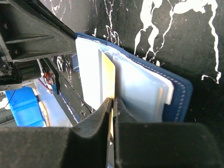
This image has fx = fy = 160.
> distance from fingertips to the card at (108, 80)?
1 inch in a straight line.
